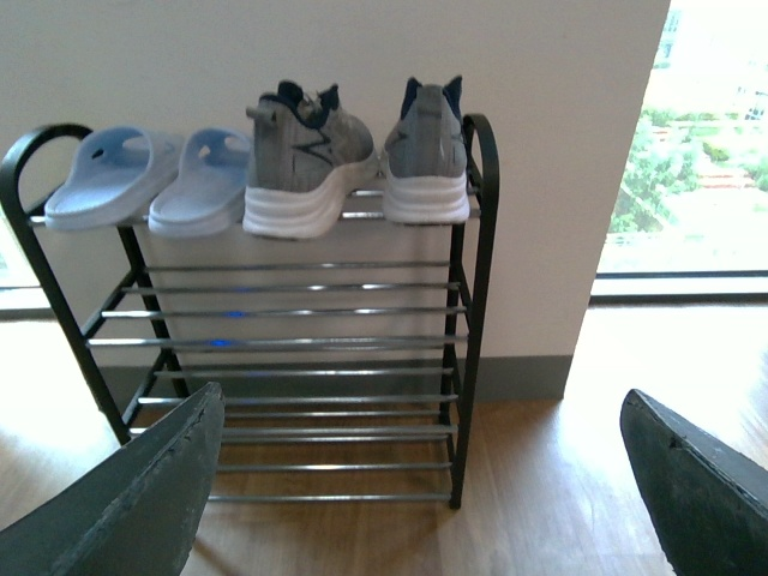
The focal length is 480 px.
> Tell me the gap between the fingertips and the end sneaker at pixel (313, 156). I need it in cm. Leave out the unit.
35.7
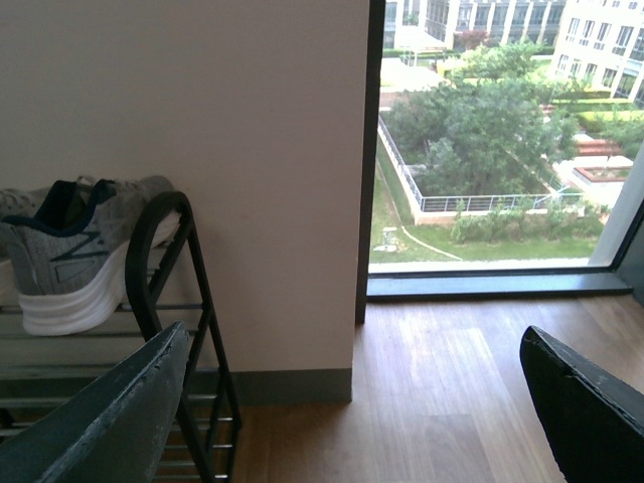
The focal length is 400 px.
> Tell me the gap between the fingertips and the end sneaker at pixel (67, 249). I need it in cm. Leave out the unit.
35.0
